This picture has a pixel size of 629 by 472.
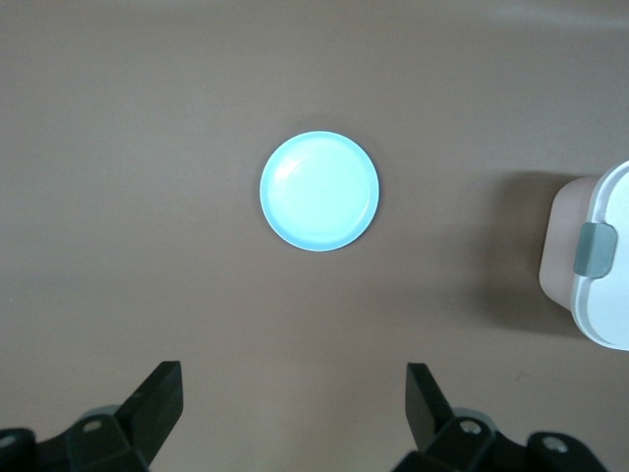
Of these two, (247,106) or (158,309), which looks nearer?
(247,106)

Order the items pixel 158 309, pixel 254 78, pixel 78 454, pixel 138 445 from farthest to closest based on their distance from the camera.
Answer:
pixel 158 309 → pixel 254 78 → pixel 138 445 → pixel 78 454

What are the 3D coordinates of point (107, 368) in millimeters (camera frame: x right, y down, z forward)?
(-371, 226, 666)

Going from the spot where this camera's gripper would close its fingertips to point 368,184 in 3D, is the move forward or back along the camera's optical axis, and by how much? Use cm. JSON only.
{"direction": "forward", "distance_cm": 42.9}

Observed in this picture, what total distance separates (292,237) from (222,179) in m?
0.147

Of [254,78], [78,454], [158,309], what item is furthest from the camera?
[158,309]

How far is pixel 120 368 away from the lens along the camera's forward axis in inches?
26.19

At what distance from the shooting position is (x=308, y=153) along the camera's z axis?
596 millimetres

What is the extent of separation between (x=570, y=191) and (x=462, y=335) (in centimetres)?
27.3

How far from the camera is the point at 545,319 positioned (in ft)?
2.026

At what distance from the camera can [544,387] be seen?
632 mm

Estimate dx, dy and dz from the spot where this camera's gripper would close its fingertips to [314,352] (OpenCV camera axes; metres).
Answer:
(0.004, 0.128, 0.480)

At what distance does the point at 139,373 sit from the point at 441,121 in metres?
0.661

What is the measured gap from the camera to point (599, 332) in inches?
18.18

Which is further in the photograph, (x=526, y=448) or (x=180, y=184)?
(x=180, y=184)

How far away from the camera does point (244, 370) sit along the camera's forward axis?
654 millimetres

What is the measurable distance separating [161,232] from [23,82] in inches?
12.88

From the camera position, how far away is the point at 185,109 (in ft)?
1.988

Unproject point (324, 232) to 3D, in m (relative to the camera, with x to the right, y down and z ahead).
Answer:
(0.011, -0.012, 0.613)

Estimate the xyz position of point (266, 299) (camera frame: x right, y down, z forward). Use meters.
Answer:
(-0.085, 0.099, 0.637)

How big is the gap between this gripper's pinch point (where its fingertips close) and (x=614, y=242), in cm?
46.1

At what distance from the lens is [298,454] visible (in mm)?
669

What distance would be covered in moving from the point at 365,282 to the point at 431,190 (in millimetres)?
182

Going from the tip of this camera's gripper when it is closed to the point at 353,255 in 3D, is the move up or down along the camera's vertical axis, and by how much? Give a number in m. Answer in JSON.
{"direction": "up", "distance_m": 0.038}

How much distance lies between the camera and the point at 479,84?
57.9 cm

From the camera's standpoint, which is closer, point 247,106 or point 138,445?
point 138,445

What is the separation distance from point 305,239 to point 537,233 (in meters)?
0.369
